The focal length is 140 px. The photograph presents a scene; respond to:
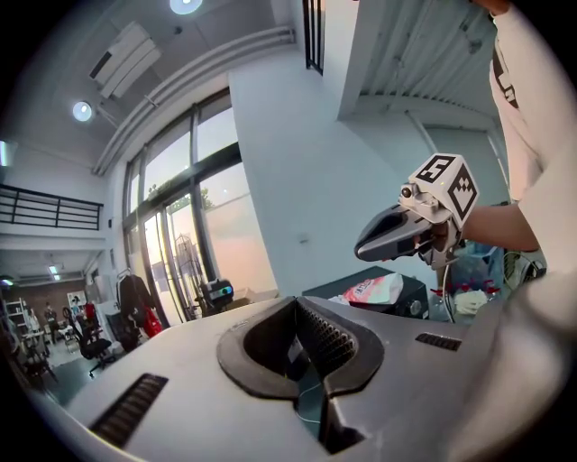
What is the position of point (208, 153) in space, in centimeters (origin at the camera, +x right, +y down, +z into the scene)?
(-132.1, -121.6, 181.2)

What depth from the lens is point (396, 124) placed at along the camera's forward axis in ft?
4.061

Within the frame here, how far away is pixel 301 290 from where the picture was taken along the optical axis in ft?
4.080

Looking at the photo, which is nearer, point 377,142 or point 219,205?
point 377,142

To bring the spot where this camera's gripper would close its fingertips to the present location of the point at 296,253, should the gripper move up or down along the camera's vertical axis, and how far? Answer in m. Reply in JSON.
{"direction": "down", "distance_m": 0.163}

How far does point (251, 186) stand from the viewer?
133.6cm

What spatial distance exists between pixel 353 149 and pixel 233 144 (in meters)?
1.582

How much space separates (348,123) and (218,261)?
94.88 inches

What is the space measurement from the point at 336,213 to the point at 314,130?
97.0cm

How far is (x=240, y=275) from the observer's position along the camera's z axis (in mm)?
1693

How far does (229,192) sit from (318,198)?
4.125 feet

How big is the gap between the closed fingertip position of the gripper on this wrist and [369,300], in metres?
0.579

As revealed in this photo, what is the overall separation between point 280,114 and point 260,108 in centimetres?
31.9

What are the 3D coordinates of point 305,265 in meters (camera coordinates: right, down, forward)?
(0.126, 0.335, 1.258)

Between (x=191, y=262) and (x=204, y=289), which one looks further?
(x=191, y=262)

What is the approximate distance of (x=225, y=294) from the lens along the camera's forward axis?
0.734 meters

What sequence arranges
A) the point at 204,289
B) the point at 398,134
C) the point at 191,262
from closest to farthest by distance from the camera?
the point at 204,289 < the point at 398,134 < the point at 191,262

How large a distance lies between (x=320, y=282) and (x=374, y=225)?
117.4 centimetres

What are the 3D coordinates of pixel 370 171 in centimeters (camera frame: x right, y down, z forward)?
(82.4, -60.8, 124.4)

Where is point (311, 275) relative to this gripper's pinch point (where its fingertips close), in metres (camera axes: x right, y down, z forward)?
(0.178, 0.378, 1.138)

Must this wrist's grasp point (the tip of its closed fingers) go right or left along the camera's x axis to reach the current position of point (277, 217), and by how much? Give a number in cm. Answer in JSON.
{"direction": "left", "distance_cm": 14.7}

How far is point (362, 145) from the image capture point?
1261mm

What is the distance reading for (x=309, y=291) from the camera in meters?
0.931

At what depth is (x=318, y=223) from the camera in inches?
49.91

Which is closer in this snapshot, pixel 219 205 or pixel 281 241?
pixel 281 241

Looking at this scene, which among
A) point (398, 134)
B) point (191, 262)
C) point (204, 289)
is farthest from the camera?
point (191, 262)

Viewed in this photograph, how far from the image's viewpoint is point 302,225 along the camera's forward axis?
1.279 metres
